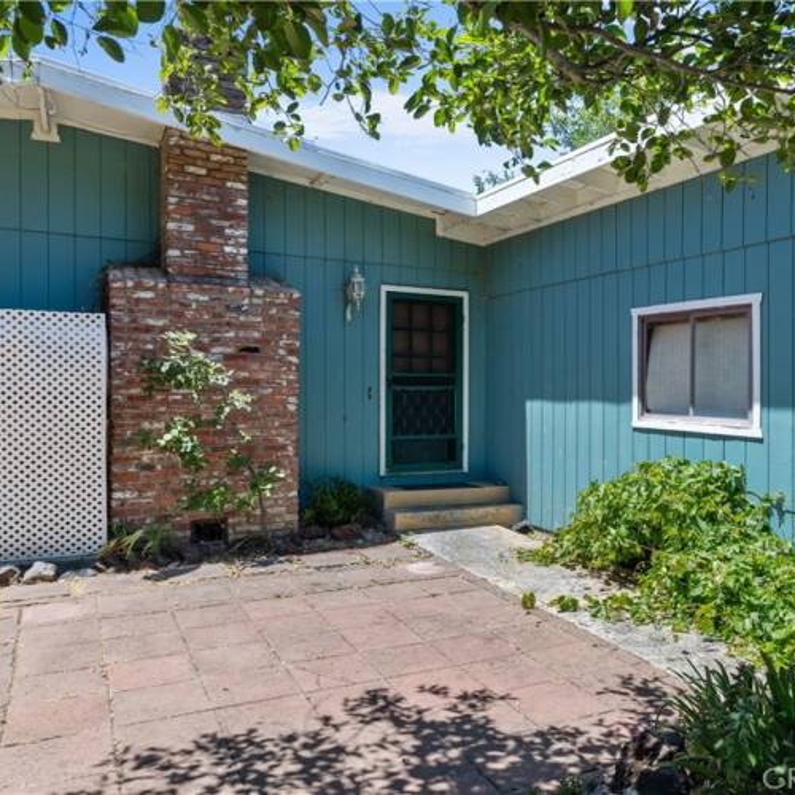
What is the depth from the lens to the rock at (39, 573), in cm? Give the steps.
Opposite edges: (21, 578), (58, 573)
True size parallel to the image plane ≈ 27.0 cm
Size in pixels = √((58 − 21)² + (578 − 573)²) = 37 px
Focal length ≈ 750 px
Distance = focal length × true size ÷ size in pixels = 750 × 27.0 ÷ 37 = 547.3 cm
